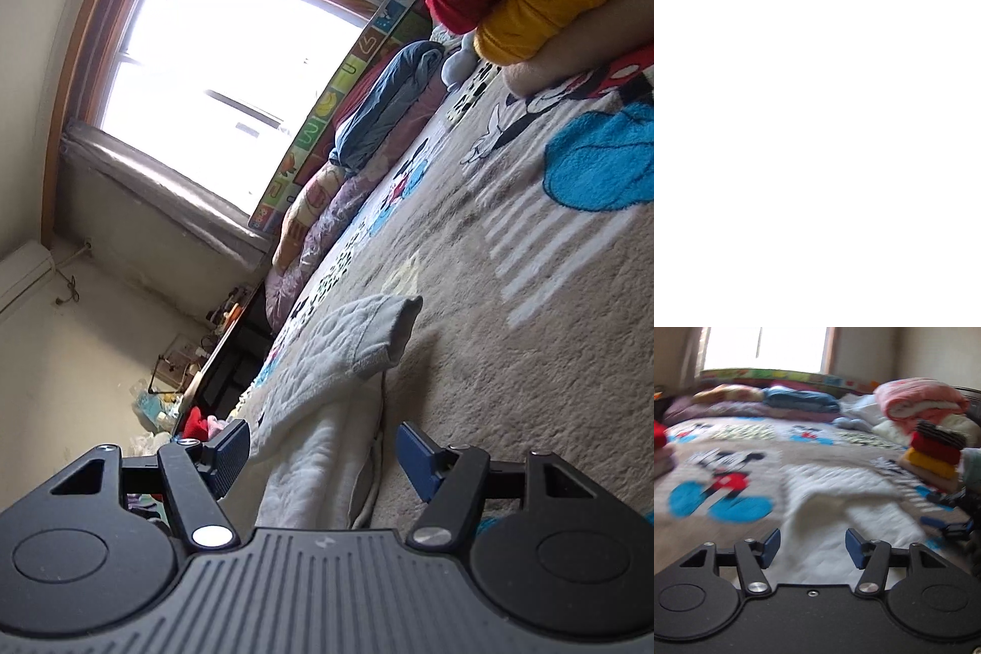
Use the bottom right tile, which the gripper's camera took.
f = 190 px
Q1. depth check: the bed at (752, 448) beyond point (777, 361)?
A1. no

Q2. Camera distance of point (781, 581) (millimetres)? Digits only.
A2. 184

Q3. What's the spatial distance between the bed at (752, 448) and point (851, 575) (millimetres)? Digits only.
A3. 497

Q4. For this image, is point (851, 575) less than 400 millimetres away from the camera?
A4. yes

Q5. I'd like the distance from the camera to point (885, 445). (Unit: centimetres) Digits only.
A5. 86.3

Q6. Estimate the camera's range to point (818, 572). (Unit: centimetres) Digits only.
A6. 20.0

